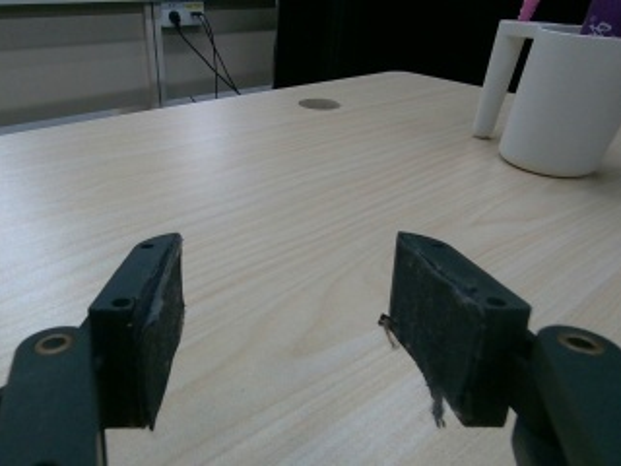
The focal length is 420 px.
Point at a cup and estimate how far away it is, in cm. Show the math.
Pixel: (587, 72)
Edges: (547, 173), (581, 35)
Span in the image = √((581 - 547)² + (173 - 35)²) = 142 px
Physical span ≈ 9.5 cm
Distance from the camera = focal length · physical span / span in the image = 420 · 9.5 / 142 = 28.1 cm
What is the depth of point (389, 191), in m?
0.295
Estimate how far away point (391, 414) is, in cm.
14.6
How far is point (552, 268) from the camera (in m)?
0.221
